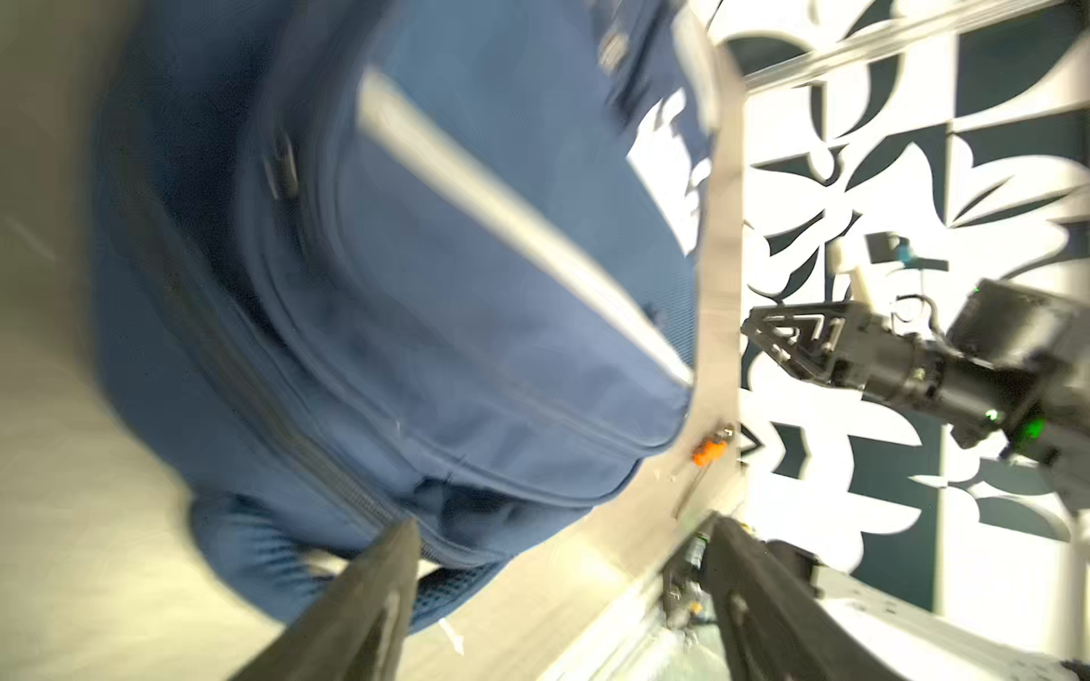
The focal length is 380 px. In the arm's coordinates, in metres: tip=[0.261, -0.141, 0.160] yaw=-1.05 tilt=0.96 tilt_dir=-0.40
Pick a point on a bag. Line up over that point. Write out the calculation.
Bag: at (413, 265)
Where the gripper would land: (389, 475)
Gap right in the picture ≈ -0.010 m, ignoring height (the point only appears right of the landing spot because of the viewpoint)
Gap up in the picture ≈ 0.070 m
Picture right, in the arm's axes = (cos(yaw), sin(yaw)) = (cos(-1.05), sin(-1.05)) = (0.498, -0.867)
Picture up, in the arm's axes = (-sin(yaw), cos(yaw)) = (0.867, 0.498)
Move = gap right × picture right + gap up × picture up = -0.010 × (0.498, -0.867) + 0.070 × (0.867, 0.498) = (0.056, 0.044) m
New position = tip + move = (0.261, -0.141) + (0.056, 0.044) = (0.317, -0.097) m
Length of the move = √(0.056² + 0.044²) = 0.071 m
Lined up to begin with (within 0.02 m)? 0.071 ≥ 0.02, so no
